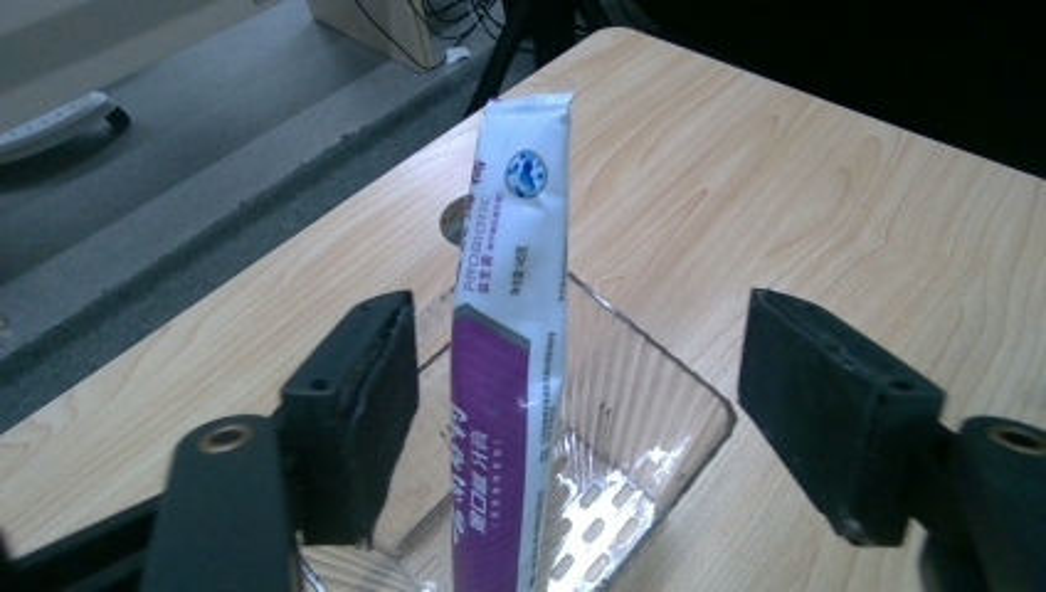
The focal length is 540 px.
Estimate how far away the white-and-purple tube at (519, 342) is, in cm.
16.5
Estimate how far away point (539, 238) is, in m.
0.149
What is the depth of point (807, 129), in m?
0.374
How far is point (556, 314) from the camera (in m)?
0.162
